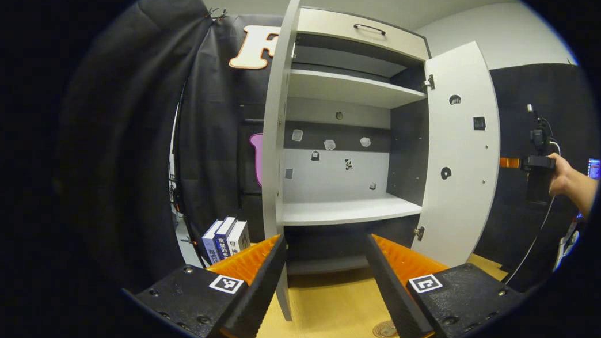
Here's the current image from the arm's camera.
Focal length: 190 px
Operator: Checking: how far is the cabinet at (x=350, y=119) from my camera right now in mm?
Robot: 719 millimetres
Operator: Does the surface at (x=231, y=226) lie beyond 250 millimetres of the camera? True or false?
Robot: True
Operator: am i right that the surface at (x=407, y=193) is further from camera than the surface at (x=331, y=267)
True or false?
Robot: True
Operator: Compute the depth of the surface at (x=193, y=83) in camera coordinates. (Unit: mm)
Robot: 624 millimetres
